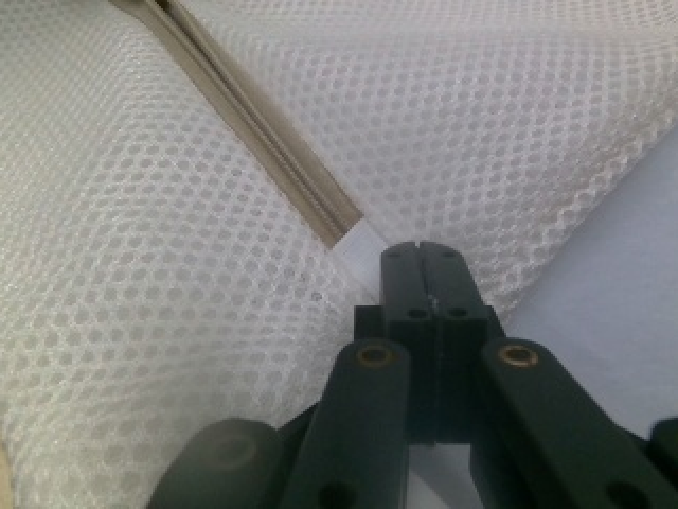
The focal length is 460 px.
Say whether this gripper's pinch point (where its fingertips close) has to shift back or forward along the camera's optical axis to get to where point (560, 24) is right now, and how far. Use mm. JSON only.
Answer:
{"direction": "forward", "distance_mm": 38}

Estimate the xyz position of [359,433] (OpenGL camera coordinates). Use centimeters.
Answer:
(0.2, -2.1, -5.5)

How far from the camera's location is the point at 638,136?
0.100m

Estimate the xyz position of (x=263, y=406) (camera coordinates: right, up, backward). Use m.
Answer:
(-0.013, -0.027, -0.084)

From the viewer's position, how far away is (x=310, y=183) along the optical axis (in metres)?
0.107

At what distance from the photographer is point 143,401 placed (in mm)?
84

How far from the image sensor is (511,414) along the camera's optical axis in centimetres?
5.4

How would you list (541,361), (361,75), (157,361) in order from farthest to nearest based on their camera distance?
(361,75), (157,361), (541,361)

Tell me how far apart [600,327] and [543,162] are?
0.048 m

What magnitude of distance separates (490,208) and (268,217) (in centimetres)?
4.7

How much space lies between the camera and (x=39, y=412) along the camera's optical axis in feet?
0.283

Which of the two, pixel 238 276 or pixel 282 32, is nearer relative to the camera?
pixel 238 276

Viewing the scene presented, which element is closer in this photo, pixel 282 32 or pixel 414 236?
pixel 414 236

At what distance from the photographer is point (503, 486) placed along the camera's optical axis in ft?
0.199

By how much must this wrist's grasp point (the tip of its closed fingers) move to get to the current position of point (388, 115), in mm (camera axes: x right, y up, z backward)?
(-6, 40, 0)

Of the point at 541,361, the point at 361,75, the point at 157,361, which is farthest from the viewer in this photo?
the point at 361,75

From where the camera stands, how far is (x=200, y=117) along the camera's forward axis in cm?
12.4

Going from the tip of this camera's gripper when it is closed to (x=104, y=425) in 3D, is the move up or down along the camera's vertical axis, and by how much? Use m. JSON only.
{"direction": "down", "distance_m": 0.023}

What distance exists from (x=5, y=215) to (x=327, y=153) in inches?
2.87

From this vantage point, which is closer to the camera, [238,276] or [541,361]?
[541,361]

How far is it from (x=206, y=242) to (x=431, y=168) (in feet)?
0.164

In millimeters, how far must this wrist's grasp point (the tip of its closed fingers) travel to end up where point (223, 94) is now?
78

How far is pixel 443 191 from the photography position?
3.83 inches

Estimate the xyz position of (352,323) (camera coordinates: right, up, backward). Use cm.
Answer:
(0.3, -1.3, -8.9)

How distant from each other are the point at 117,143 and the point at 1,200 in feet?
0.091

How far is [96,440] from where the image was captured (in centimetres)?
8.2

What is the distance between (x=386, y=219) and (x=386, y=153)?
1.6 cm
